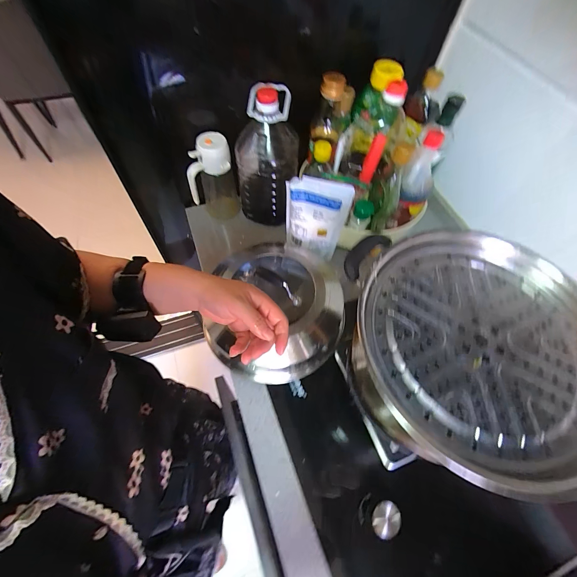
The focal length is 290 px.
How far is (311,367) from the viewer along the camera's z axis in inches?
20.55

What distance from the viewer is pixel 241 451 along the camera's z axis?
55.1cm

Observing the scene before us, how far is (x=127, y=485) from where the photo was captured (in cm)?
26.6

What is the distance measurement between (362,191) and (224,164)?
27.9 centimetres

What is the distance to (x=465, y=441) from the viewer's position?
11.31 inches

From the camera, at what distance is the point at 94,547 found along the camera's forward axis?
0.24 m

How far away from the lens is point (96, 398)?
0.24m

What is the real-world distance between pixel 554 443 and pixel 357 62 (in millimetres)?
1048

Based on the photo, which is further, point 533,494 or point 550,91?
point 550,91

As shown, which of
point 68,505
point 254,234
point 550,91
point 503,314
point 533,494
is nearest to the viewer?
point 68,505

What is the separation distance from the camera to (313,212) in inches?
21.50

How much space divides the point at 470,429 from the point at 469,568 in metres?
0.30

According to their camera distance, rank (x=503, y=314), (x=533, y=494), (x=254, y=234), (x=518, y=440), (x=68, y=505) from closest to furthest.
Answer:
(x=68, y=505) → (x=533, y=494) → (x=518, y=440) → (x=503, y=314) → (x=254, y=234)

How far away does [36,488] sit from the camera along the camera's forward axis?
0.18 metres

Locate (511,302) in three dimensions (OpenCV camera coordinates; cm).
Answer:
(28.1, 1.8, 36.9)

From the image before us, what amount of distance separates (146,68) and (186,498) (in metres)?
1.58

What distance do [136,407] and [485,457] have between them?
34.3 cm

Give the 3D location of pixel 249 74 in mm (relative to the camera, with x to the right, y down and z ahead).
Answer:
(-135, -751, 1028)

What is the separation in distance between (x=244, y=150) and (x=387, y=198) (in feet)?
0.93

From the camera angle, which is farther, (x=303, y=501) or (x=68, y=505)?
(x=303, y=501)

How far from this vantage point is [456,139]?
518mm

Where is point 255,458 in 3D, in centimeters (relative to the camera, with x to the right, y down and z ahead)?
(-5.3, 27.4, 47.3)

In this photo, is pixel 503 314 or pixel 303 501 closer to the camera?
pixel 503 314
